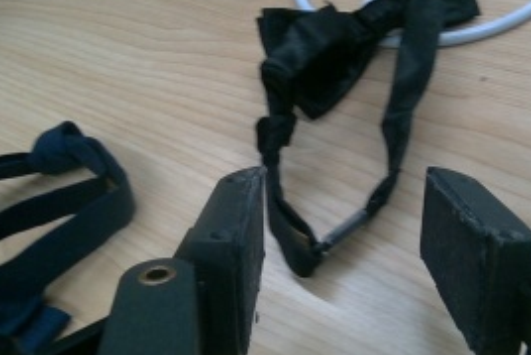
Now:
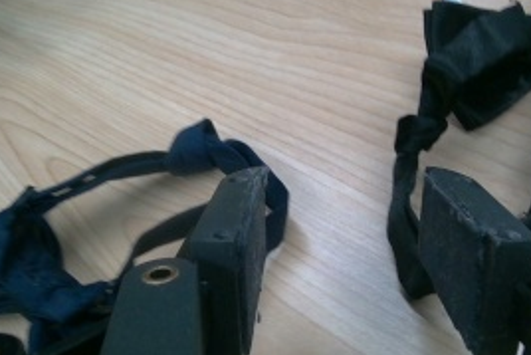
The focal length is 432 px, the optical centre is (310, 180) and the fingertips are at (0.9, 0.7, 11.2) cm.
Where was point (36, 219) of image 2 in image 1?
out of view
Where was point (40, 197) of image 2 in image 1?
out of view
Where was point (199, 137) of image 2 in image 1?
[58, 138]
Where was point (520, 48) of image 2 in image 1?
[337, 42]
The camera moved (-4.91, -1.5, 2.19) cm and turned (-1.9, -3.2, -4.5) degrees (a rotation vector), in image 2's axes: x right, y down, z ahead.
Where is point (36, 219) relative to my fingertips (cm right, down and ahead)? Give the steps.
Match in image 1: out of view, so can't triangulate
Depth by eye: about 14.9 cm
Right of the camera = (x - centre x) * depth / focal length = (36 - 310) * 14.9 / 432 = -9.5 cm
Down from the camera = (y - centre y) * depth / focal length = (219 - 180) * 14.9 / 432 = 1.3 cm
From the fingertips = (right, down, depth) - fingertips = (-9.5, 1.3, 14.9) - (0.9, 0.7, 11.2) = (-10.4, 0.6, 3.7) cm
Is that point where the fingertips would close? no
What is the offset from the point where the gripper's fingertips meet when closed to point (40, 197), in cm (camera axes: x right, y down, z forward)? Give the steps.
Match in image 1: out of view, so can't triangulate
Depth by eye: about 14.4 cm
Right of the camera = (x - centre x) * depth / focal length = (40 - 310) * 14.4 / 432 = -9.0 cm
Down from the camera = (y - centre y) * depth / focal length = (197 - 180) * 14.4 / 432 = 0.6 cm
From the fingertips = (right, down, depth) - fingertips = (-9.0, 0.6, 14.4) - (0.9, 0.7, 11.2) = (-9.9, -0.1, 3.2) cm
Is that point where the fingertips would close? no
